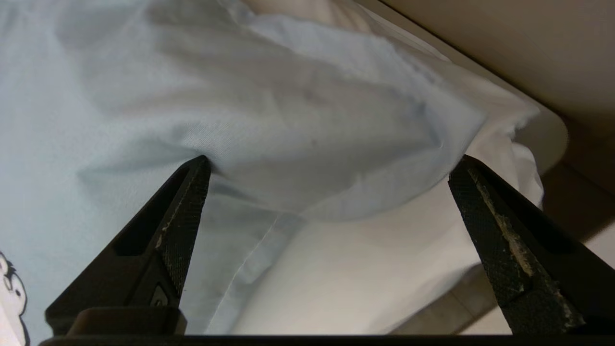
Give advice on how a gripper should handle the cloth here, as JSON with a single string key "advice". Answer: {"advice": "Pinch a raised fold gently between the fingers, then lift slowly so it doesn't slip or snag."}
the depth at the spot at pixel (318,302) in inches? Number only. Answer: 9.7
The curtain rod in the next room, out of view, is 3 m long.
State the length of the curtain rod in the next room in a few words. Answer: 3 m
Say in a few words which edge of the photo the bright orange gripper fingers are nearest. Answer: Bottom edge, but the fingers are black.
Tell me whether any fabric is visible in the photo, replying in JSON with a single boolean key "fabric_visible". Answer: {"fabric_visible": true}
From this vantage point, how far off is the spot seen at (375,269) in inches? Number only. Answer: 8.8
What distance separates the spot at pixel (395,286) from the camera in inches? Number only. Answer: 8.9
Give me the depth of the spot at pixel (356,253). Report lengths in inches. Number only. Answer: 8.9
